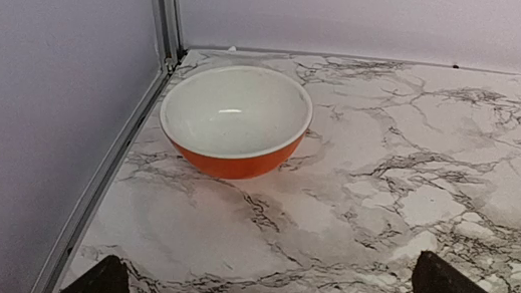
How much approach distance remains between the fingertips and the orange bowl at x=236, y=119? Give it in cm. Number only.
20.1
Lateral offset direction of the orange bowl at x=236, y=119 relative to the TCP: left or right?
left
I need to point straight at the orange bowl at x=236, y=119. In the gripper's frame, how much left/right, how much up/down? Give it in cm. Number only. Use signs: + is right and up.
-2.8, -5.2
